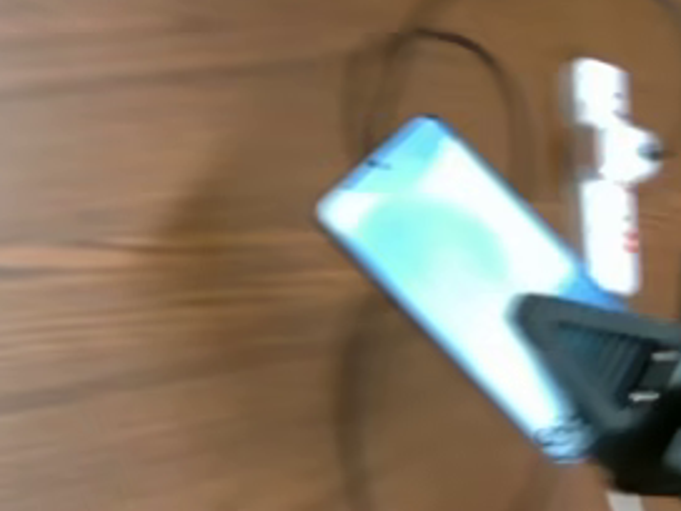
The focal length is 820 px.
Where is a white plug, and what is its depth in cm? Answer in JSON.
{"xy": [617, 151], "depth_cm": 68.8}
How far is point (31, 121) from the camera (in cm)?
40.4
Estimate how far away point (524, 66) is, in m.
0.680
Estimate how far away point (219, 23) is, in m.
0.476
